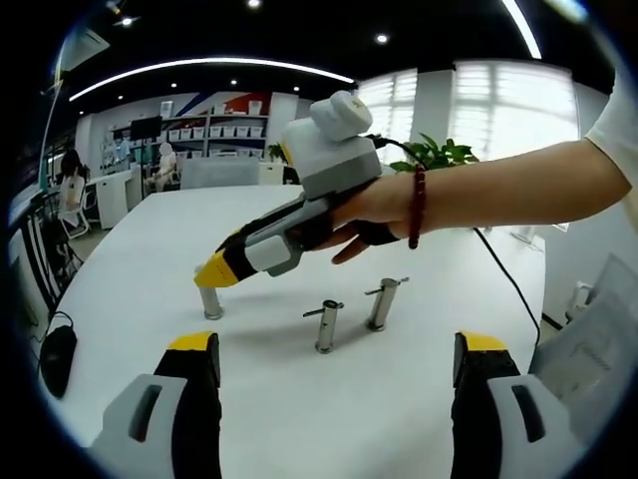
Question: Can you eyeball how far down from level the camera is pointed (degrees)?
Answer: 23°

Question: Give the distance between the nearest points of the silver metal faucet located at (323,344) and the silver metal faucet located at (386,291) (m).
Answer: 0.049m

